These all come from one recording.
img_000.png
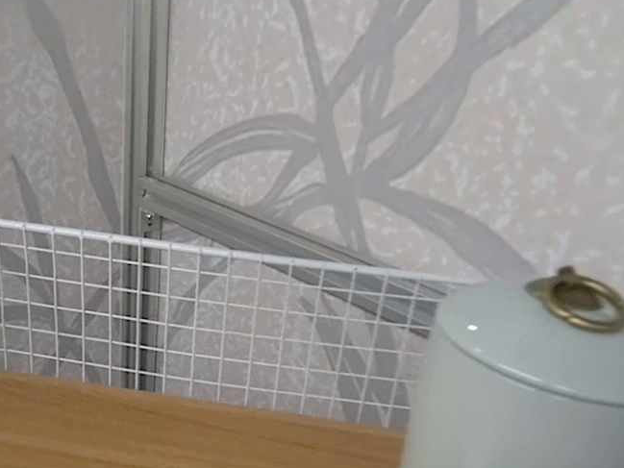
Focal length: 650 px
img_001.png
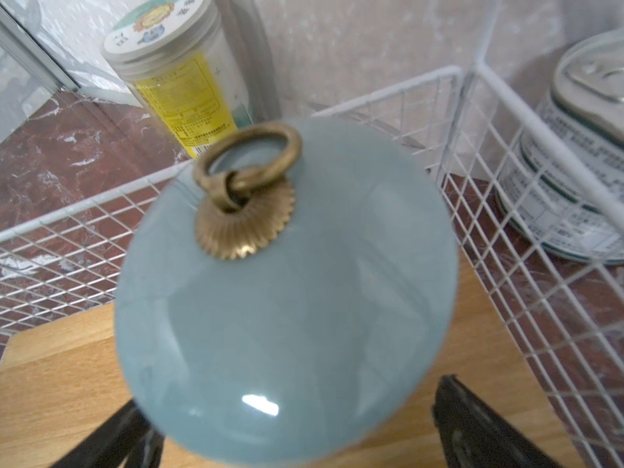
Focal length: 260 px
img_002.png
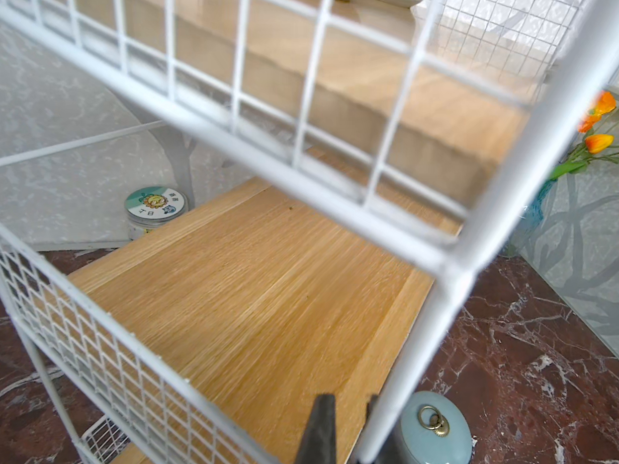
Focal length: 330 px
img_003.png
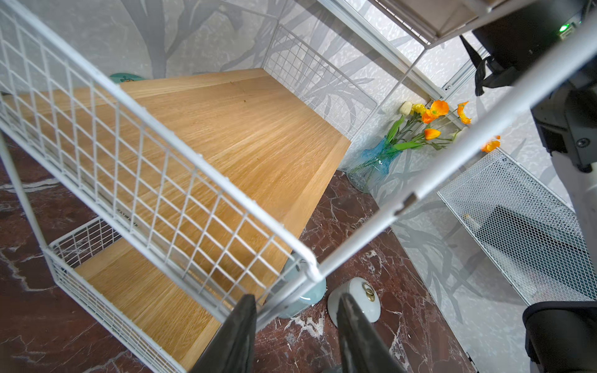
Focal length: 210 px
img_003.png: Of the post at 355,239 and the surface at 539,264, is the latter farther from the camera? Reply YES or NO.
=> YES.
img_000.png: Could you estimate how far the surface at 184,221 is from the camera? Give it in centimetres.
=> 66.8
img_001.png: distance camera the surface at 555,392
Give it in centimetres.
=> 11.7
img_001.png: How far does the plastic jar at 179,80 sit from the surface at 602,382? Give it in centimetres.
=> 26.9
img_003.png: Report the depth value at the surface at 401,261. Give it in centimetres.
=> 67.1
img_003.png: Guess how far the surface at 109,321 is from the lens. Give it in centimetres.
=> 25.2
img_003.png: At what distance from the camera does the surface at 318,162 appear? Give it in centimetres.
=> 25.4
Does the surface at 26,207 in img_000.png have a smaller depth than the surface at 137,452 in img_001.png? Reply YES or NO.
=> NO.
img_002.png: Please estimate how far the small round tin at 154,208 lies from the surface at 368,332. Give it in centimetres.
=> 40.7
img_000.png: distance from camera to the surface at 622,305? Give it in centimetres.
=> 21.1
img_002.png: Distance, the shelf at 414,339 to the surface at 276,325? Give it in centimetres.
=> 17.2
